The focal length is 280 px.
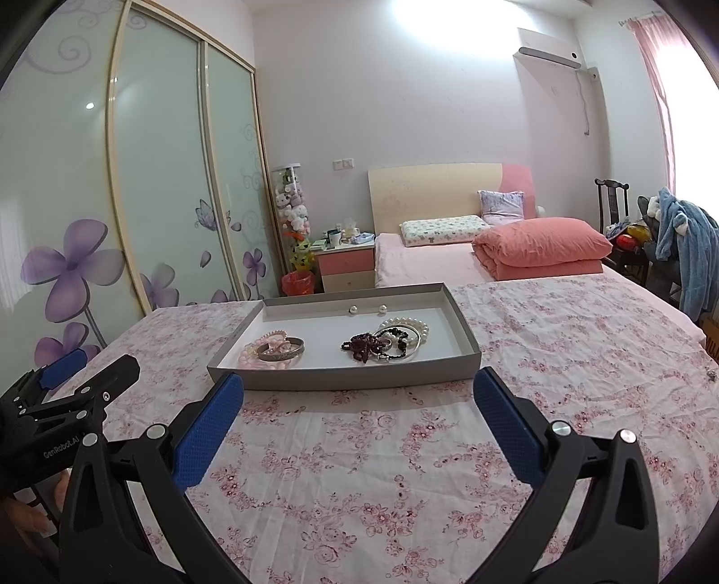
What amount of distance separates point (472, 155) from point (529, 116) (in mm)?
783

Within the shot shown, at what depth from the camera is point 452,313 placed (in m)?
0.386

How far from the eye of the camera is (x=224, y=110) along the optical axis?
1472 millimetres

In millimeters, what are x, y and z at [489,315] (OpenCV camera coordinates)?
(200, 36, 392)

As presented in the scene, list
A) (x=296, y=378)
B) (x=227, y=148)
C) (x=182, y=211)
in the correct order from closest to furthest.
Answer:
1. (x=296, y=378)
2. (x=182, y=211)
3. (x=227, y=148)

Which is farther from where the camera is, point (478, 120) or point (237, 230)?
point (478, 120)

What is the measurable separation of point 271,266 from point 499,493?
2274 mm

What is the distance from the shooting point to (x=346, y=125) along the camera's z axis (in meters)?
2.021

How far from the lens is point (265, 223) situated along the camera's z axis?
2.188 m

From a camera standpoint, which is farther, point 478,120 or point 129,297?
point 478,120

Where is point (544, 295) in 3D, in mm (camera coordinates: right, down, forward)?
(330, 8, 414)

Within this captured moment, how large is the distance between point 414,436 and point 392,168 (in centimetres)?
219.5

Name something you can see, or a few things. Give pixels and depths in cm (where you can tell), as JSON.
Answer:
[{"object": "pink floral cloth", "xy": [405, 449], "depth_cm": 20.8}, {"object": "white pearl bracelet", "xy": [412, 322]}]

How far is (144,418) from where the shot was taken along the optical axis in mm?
248

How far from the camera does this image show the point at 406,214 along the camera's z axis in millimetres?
2193

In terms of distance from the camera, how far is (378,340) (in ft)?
1.172

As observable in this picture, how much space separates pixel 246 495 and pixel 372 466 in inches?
4.36

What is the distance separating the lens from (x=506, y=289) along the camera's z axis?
0.461m
